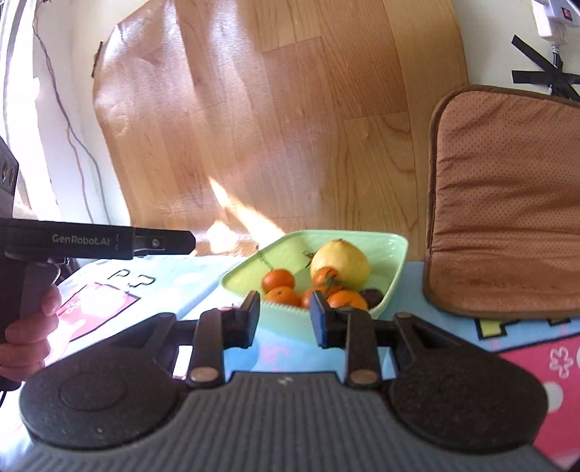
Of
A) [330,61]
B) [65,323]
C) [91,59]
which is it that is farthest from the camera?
[91,59]

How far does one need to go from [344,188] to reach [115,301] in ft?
1.31

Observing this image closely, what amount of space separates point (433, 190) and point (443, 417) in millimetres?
339

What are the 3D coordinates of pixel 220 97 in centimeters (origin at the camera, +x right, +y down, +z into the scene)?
(-10.1, -21.6, 38.3)

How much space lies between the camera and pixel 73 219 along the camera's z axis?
606mm

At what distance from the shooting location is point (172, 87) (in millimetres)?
411

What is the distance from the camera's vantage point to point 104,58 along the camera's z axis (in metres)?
0.44

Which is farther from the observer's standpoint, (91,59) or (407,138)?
(91,59)

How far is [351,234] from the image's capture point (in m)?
0.34

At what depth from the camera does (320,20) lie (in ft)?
0.87

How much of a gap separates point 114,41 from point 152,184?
0.37 metres

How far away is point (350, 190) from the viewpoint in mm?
379

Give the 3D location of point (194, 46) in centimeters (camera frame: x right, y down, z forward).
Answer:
(-15.1, -31.4, 35.6)

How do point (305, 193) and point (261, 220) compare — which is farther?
point (261, 220)

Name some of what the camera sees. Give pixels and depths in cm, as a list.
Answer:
- yellow lemon (341, 261): 27.3 cm
- brown cushion (508, 203): 26.5 cm
- pale green square bowl (392, 251): 30.3 cm

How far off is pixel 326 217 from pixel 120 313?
0.35 metres

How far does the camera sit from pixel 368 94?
0.962 feet

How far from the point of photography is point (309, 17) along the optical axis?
0.881 ft
